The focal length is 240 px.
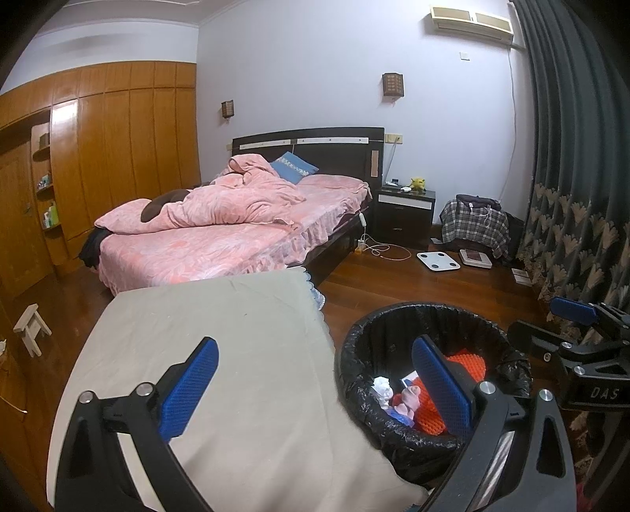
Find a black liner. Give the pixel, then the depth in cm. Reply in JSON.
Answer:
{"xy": [354, 335], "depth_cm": 39.4}

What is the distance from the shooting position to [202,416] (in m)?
0.27

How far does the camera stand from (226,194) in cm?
116.7

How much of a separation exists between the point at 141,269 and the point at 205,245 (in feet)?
1.00

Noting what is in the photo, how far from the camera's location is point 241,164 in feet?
5.21

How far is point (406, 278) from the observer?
155.0 cm

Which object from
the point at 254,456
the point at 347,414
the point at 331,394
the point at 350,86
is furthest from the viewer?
the point at 350,86

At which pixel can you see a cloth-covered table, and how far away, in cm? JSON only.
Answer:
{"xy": [221, 335], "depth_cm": 43.0}

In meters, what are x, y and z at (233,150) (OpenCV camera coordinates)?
(-1.065, -1.545, 2.757)

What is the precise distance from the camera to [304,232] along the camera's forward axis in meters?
1.25

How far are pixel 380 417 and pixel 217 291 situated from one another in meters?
0.47

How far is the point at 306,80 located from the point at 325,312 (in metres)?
2.37

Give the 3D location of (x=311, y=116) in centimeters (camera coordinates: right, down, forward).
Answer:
(-4.3, -161.0, 219.3)

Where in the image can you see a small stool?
[32,327]

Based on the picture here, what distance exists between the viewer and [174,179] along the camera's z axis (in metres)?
2.92

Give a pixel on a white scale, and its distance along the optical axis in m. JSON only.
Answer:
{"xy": [438, 261], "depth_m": 1.711}

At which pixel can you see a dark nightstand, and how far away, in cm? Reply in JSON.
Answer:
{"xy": [406, 213], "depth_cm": 184.6}

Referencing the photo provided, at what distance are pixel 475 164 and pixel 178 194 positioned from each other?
2359mm

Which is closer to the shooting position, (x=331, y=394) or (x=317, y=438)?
(x=317, y=438)

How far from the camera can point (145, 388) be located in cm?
6.4

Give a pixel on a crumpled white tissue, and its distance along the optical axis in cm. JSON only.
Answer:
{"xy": [383, 385], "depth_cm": 42.7}

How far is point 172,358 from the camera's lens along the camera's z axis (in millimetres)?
368

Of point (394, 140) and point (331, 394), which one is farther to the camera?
point (394, 140)
